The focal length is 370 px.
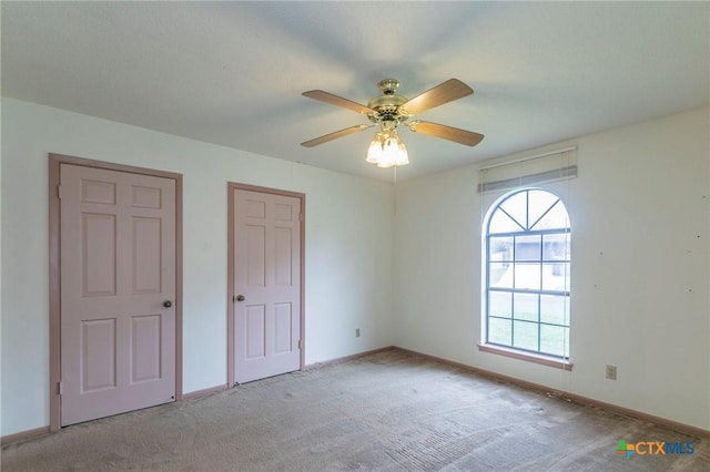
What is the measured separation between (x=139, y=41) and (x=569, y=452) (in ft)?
11.9

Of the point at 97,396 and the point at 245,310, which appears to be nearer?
the point at 97,396

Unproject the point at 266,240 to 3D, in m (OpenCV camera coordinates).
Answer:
(-0.97, 0.06, 4.04)

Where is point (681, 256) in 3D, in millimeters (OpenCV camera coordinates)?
(2546, 160, 2852)

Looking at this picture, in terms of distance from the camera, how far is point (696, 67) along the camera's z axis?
2145 millimetres

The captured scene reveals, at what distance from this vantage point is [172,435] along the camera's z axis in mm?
2707

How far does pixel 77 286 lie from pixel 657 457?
436cm

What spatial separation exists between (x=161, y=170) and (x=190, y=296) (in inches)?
47.2

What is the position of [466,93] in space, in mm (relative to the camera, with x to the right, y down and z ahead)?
(561, -717, 1842)

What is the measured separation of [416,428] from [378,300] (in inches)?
95.4

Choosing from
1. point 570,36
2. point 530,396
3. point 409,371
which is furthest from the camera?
point 409,371

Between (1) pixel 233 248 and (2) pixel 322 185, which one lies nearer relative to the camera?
(1) pixel 233 248

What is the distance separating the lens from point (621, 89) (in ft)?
8.00

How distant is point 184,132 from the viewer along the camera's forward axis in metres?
3.32

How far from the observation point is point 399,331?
5.26 metres

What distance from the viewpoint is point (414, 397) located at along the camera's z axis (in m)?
3.47

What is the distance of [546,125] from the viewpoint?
3.12 metres

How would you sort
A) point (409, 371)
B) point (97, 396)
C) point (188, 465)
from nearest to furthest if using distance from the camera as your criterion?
point (188, 465), point (97, 396), point (409, 371)

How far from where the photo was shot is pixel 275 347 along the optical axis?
13.3 feet

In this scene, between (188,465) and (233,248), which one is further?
(233,248)

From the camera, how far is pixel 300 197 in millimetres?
4340

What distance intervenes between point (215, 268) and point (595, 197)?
3649mm

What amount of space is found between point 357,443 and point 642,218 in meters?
2.92
